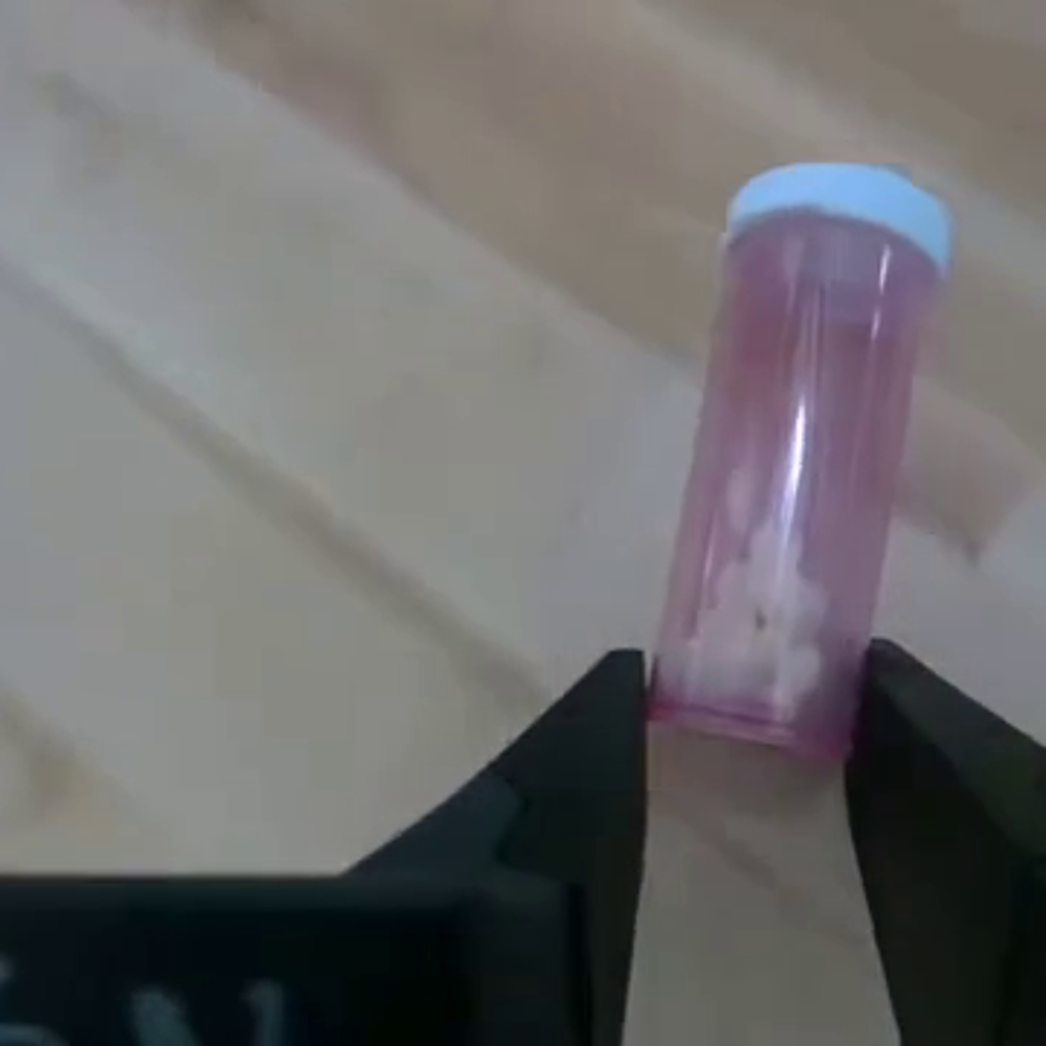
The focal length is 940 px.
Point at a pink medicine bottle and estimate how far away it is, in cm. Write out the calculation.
Location: (838, 242)
Endpoints: (737, 735), (854, 162)
Size in the image = √((854 - 737)² + (735 - 162)²) = 585 px
Physical size ≈ 6.3 cm
Depth = focal length × physical size / size in the image = 940 × 6.3 / 585 = 10.1 cm
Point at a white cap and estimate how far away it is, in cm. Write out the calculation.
Location: (870, 193)
Endpoints: (742, 189), (950, 226)
Size in the image = √((950 - 742)² + (226 - 189)²) = 211 px
Physical size ≈ 2.4 cm
Depth = focal length × physical size / size in the image = 940 × 2.4 / 211 = 10.7 cm
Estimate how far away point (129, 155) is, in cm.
13.9
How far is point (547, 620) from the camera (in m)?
0.12
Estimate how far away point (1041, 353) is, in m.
0.12
